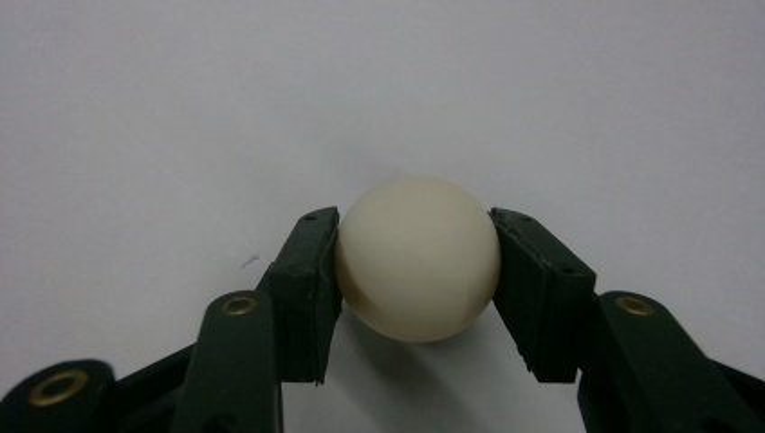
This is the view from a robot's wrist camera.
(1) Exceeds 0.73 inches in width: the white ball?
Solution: yes
